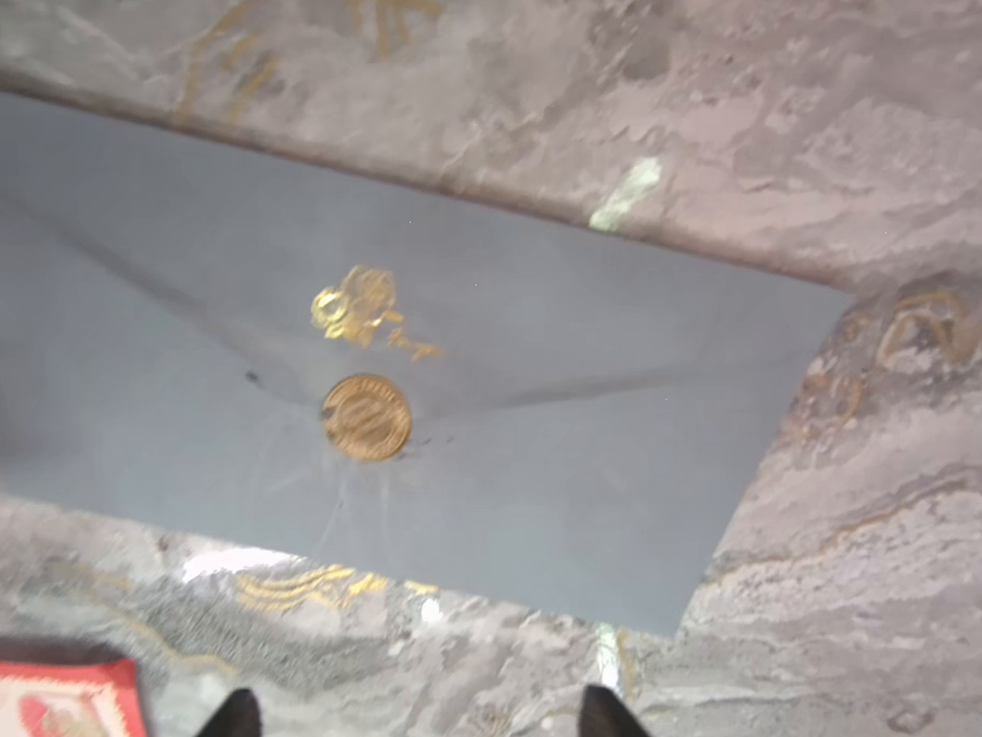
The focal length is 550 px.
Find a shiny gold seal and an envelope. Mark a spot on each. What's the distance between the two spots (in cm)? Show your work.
Shiny gold seal: pixel (365, 420), depth ≈ 15.4 cm
Envelope: pixel (224, 270), depth ≈ 14.0 cm
Offset across the image ≈ 5.0 cm
Depth offset = 15.4 - 14.0 = 1.4 cm
Straight-line distance = √(offset across the image² + depth offset²) = √(5.0² + 1.4²) = 5.2 cm
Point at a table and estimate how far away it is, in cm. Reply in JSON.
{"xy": [898, 691], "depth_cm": 18.5}
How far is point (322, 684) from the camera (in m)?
0.198
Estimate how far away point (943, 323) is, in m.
0.138
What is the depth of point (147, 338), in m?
0.149
